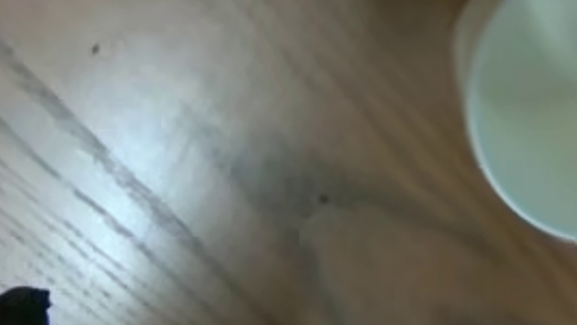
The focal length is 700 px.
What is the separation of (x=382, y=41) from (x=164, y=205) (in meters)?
0.100

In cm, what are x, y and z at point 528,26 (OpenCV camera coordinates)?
(5.9, -3.3, 16.4)

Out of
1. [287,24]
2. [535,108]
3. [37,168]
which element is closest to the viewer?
[535,108]

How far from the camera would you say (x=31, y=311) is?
0.098m

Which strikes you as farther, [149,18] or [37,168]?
[37,168]

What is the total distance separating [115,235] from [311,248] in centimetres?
7.3

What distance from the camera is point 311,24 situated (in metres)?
0.243

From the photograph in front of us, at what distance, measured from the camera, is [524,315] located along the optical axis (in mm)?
276

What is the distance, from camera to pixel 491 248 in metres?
0.267

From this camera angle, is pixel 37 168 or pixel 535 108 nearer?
pixel 535 108

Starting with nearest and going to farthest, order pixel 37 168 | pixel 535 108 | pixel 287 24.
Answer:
pixel 535 108 → pixel 287 24 → pixel 37 168

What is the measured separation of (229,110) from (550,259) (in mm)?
135

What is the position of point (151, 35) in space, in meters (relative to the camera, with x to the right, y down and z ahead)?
(-0.047, -0.045, 0.248)

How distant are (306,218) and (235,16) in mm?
80

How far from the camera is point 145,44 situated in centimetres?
24.9

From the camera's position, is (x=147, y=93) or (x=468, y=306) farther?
(x=468, y=306)

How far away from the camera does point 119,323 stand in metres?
0.287

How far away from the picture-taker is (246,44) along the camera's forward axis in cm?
24.7

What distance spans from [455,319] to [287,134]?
10.0 cm

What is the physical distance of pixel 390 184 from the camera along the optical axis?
261 mm

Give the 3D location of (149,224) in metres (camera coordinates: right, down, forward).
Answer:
(-0.050, 0.022, 0.273)

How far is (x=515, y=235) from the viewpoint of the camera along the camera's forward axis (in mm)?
265
